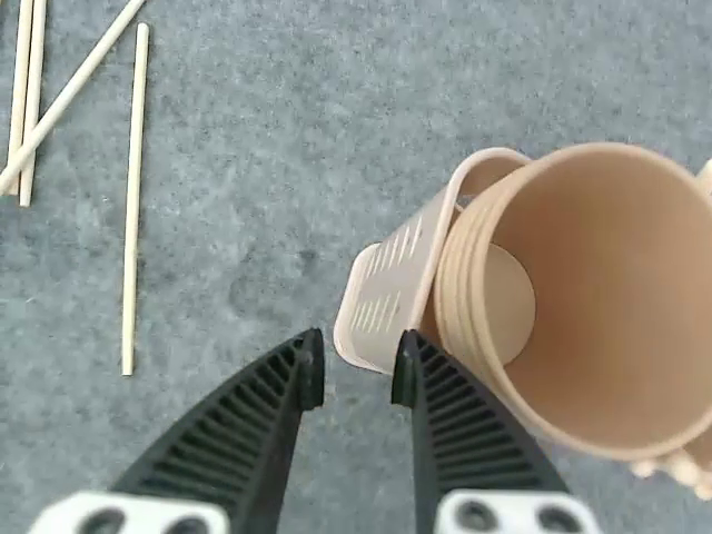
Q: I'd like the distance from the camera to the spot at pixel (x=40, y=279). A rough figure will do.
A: About 26 cm.
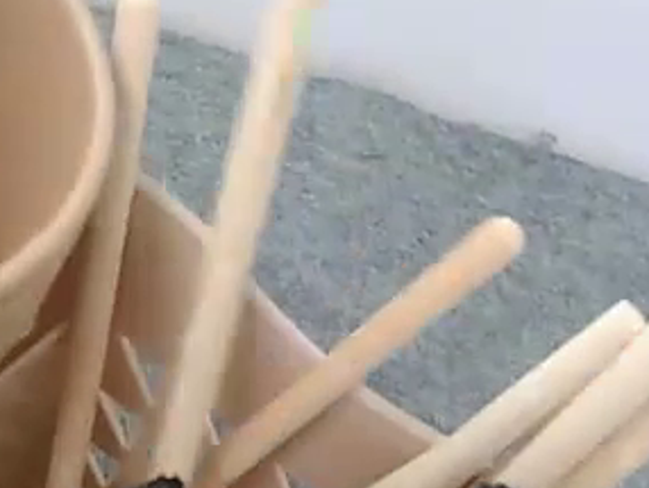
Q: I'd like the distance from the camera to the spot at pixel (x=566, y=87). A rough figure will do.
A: About 45 cm.
